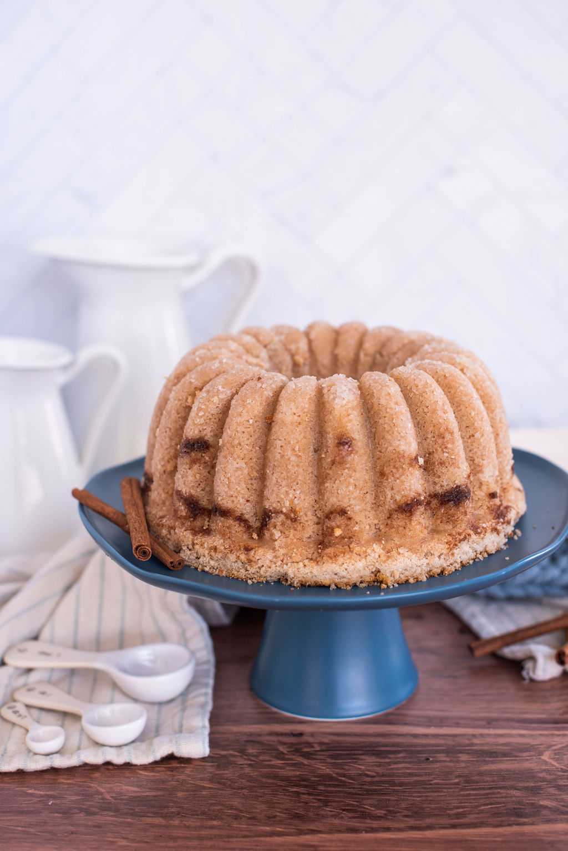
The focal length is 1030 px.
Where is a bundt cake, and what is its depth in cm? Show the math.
Position in the image: (330, 458)
Opposite edges: (146, 454), (510, 461)
Span in the image = √((510 − 146)² + (461 − 454)²) = 364 px
Physical span ≈ 22.0 cm
Depth = focal length × physical span ÷ span in the image = 1030 × 22.0 ÷ 364 = 62.3 cm
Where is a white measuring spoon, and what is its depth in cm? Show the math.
Position in the image: (90, 713)
Opposite edges: (17, 689), (141, 730)
Span in the image = √((141 − 17)² + (730 − 689)²) = 131 px
Physical span ≈ 8.2 cm
Depth = focal length × physical span ÷ span in the image = 1030 × 8.2 ÷ 131 = 64.5 cm
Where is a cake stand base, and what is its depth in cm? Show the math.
Position in the image: (333, 663)
Opposite edges: (253, 666), (413, 663)
Span in the image = √((413 − 253)² + (666 − 663)²) = 160 px
Physical span ≈ 10.5 cm
Depth = focal length × physical span ÷ span in the image = 1030 × 10.5 ÷ 160 = 67.6 cm
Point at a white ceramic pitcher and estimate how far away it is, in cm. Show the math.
Position in the image: (140, 317)
Opposite edges: (127, 459), (146, 242)
Span in the image = √((146 − 127)² + (459 − 242)²) = 218 px
Physical span ≈ 18.9 cm
Depth = focal length × physical span ÷ span in the image = 1030 × 18.9 ÷ 218 = 89.3 cm
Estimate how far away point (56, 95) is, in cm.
92.5
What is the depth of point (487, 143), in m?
0.946
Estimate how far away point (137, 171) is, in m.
0.944
